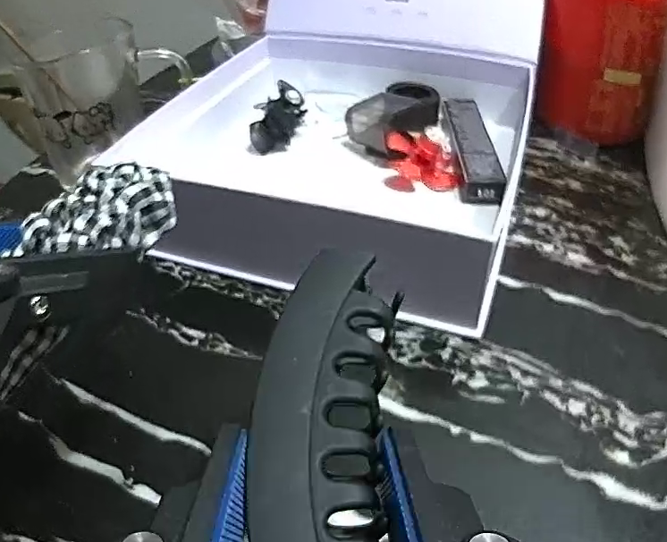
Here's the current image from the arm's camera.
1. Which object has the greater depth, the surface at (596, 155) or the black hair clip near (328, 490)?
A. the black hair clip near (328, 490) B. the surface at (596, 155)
B. the surface at (596, 155)
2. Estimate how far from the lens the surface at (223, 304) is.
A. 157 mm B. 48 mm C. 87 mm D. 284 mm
D. 284 mm
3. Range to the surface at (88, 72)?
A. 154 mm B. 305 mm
B. 305 mm
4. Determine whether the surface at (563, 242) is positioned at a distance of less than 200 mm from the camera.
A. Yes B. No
B. No
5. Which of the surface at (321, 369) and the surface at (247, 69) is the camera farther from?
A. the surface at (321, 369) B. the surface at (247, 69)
B. the surface at (247, 69)
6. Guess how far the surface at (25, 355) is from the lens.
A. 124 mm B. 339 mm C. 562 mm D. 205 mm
A. 124 mm
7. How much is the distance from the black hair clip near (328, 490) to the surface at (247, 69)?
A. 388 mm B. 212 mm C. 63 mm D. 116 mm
A. 388 mm
